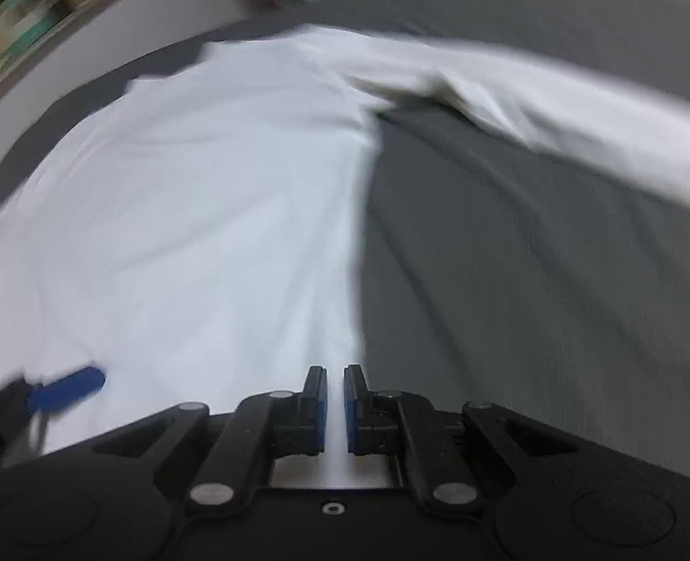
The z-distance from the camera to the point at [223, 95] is fourteen inches.
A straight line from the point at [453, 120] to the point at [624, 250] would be five inches long.
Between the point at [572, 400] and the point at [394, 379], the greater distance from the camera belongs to the point at [394, 379].
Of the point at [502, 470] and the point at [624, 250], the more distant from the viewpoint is the point at [624, 250].
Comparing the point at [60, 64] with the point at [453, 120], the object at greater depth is the point at [60, 64].
